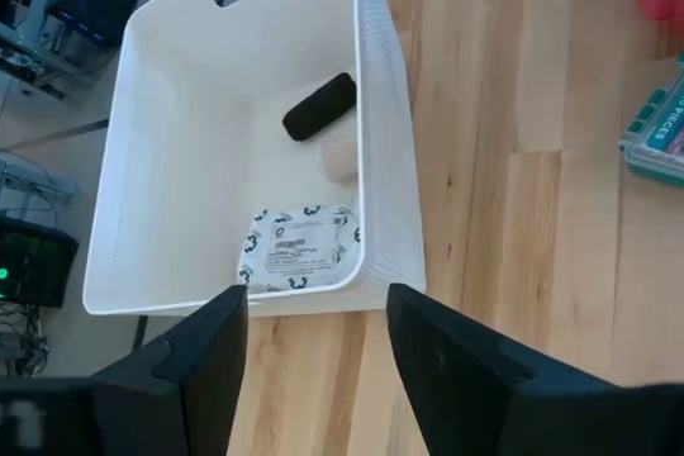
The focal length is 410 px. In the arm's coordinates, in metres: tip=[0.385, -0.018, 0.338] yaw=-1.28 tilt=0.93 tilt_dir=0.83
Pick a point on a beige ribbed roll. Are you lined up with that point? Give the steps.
Beige ribbed roll: pixel (340, 153)
Going straight down, the gripper lands at: (512, 376)
Error right in the picture ≈ -0.138 m
Error up in the picture ≈ 0.274 m
Picture right, in the arm's axes = (cos(yaw), sin(yaw)) = (cos(-1.28), sin(-1.28)) = (0.287, -0.958)
Picture up, in the arm's axes = (-sin(yaw), cos(yaw)) = (0.958, 0.287)
Move = error right · picture right + error up · picture up = -0.138 · (0.287, -0.958) + 0.274 · (0.958, 0.287) = (0.223, 0.211) m
New position = tip + move = (0.385, -0.018) + (0.223, 0.211) = (0.608, 0.193) m
Distance to move = √(0.223² + 0.211²) = 0.307 m
Lined up (within 0.02 m)? 0.307 ≥ 0.02, so no
